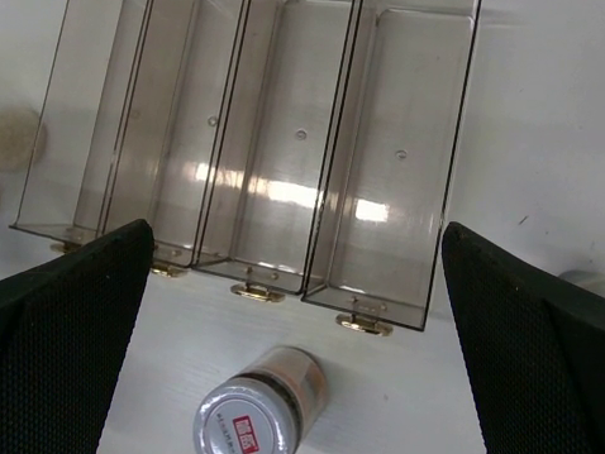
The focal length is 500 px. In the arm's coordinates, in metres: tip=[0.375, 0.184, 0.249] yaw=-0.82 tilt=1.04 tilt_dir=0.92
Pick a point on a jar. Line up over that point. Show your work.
Jar: at (247, 426)
Spot straight below the gripper: (396, 236)
Offset right in the picture ≈ -0.076 m
Offset up in the picture ≈ -0.109 m
Picture right, in the arm's axes = (cos(yaw), sin(yaw)) = (cos(-0.82), sin(-0.82)) = (0.682, -0.731)
Picture up, in the arm's axes = (-sin(yaw), cos(yaw)) = (0.731, 0.682)
Move = offset right × picture right + offset up × picture up = -0.076 × (0.682, -0.731) + (-0.109) × (0.731, 0.682) = (-0.132, -0.019) m
Goal = tip + move = (0.375, 0.184) + (-0.132, -0.019) = (0.243, 0.165) m
Length of the move = √((-0.132)² + (-0.019)²) = 0.133 m
Already lined up (within 0.02 m)? 0.133 ≥ 0.02, so no
